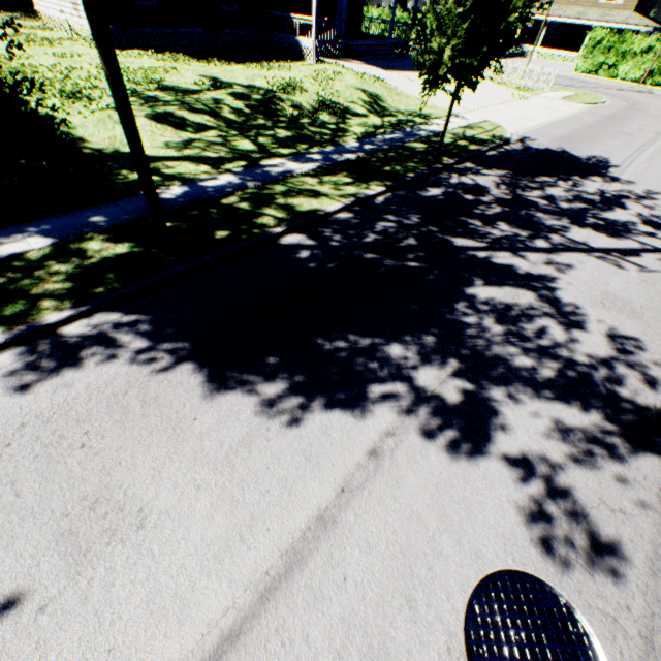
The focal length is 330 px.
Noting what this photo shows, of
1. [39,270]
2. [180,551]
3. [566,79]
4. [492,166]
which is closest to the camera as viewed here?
[180,551]

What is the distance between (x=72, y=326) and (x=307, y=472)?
4020 millimetres

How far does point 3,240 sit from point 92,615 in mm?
6475

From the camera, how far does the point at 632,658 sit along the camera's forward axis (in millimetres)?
2715

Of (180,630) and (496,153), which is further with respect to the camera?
(496,153)

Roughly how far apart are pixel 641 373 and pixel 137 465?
6931 mm

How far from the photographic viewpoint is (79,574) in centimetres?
282

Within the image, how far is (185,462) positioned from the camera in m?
3.55

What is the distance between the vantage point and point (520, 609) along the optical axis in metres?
2.88

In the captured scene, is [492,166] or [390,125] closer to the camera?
[492,166]

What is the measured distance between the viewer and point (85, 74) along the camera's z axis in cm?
1261

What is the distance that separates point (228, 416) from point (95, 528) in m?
1.54

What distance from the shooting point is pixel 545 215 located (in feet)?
28.7

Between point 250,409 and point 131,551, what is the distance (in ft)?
5.54

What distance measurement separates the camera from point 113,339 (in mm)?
4684

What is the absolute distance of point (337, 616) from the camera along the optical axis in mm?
2764

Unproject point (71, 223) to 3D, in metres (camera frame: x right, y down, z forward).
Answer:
(-5.09, -2.10, 6.51)

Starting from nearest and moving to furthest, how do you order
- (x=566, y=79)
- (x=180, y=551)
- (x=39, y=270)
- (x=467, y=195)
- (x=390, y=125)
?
(x=180, y=551), (x=39, y=270), (x=467, y=195), (x=390, y=125), (x=566, y=79)

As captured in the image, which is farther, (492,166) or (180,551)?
(492,166)

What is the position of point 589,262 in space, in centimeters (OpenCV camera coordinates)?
(562, -147, 718)

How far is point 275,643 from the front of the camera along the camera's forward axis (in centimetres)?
262

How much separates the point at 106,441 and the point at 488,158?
1371 cm

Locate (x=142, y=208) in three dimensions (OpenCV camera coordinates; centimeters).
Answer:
(-408, -265, 716)
